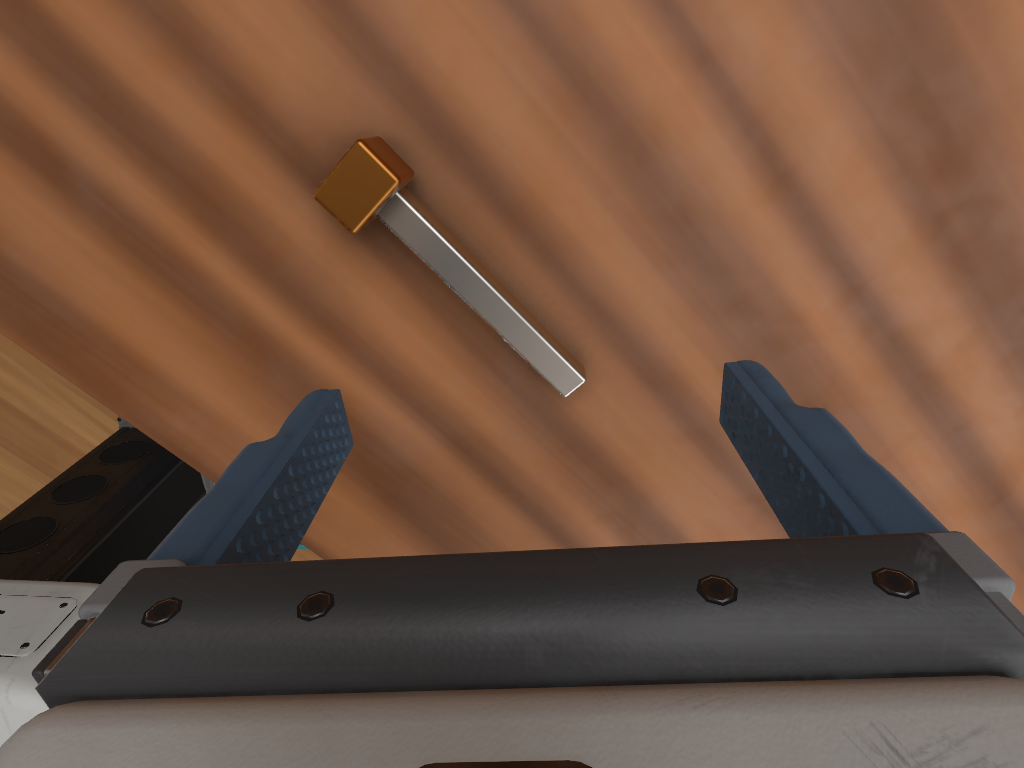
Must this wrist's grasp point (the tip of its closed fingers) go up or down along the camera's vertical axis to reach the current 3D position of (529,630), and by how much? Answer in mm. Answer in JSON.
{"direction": "down", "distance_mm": 22}

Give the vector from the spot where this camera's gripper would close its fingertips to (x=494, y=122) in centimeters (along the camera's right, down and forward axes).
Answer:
(-1.2, -10.6, 4.5)

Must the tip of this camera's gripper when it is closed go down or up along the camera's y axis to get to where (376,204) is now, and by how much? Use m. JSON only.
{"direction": "up", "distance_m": 0.071}

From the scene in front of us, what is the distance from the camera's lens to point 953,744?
0.048m

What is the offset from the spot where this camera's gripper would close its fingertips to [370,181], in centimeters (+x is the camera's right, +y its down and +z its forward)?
(-5.5, -7.7, 2.9)

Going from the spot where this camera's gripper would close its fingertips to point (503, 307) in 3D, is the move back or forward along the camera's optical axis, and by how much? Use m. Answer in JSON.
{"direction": "forward", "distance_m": 0.063}

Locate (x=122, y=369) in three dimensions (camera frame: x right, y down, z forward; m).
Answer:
(-0.185, -0.007, 0.262)

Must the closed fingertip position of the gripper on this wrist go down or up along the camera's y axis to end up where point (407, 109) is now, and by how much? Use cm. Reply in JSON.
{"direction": "up", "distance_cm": 11.0}

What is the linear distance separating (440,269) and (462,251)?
1.1 centimetres

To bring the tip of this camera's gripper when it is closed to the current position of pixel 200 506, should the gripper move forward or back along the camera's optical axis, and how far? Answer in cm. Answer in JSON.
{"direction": "back", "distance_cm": 4.9}

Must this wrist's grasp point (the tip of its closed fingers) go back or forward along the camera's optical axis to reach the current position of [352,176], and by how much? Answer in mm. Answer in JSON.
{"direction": "forward", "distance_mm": 29}

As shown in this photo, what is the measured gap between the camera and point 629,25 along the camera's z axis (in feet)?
0.635

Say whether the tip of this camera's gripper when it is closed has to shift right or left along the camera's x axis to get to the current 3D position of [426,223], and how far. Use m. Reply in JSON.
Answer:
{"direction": "left", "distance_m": 0.038}

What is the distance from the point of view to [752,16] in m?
0.191

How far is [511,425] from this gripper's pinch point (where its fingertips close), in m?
0.105

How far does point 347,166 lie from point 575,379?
123mm

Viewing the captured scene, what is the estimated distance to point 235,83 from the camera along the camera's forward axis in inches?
8.11

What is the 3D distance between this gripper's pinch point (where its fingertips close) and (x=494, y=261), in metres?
0.091

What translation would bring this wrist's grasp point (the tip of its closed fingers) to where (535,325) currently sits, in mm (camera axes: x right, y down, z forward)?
(5, -31, 69)

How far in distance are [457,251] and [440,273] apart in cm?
1.1
